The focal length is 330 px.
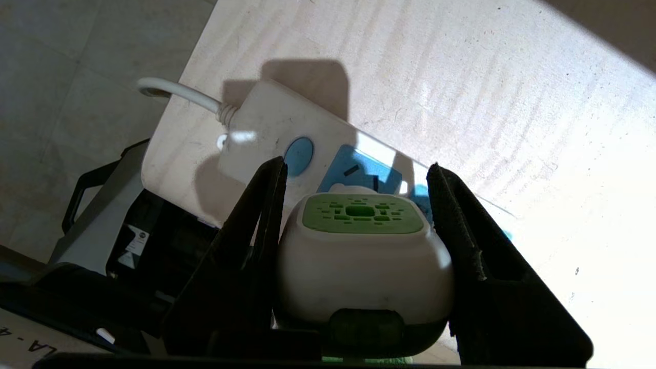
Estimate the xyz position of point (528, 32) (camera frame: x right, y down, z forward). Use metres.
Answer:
(0.110, -0.084, 0.184)

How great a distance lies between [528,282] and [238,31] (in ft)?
0.597

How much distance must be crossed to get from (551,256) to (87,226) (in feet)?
2.834

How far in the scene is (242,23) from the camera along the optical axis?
0.607ft

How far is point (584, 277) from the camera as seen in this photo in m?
0.208

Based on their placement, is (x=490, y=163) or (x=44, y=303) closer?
(x=490, y=163)

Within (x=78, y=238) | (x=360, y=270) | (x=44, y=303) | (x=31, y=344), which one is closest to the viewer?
(x=360, y=270)

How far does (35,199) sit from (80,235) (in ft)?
1.352

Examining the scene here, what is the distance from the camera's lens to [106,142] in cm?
95.2

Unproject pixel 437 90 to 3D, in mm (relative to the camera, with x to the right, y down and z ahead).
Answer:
(62, -53, 190)

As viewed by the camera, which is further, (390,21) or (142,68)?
(142,68)

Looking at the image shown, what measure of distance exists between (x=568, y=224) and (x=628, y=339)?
9.0 cm

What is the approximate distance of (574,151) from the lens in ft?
0.640

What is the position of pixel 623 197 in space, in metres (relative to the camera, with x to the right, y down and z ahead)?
(0.177, 0.008, 0.199)

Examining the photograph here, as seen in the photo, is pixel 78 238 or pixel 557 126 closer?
pixel 557 126

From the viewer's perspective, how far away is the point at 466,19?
183 mm

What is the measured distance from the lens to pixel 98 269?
29.58 inches

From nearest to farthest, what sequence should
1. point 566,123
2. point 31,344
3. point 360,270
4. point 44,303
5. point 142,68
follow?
1. point 360,270
2. point 566,123
3. point 31,344
4. point 44,303
5. point 142,68

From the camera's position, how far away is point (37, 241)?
1.012 metres

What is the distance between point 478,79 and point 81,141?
110.8 cm

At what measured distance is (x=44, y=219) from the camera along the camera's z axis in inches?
39.37

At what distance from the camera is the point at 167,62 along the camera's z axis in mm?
903

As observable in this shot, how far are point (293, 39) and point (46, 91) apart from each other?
108.5 centimetres
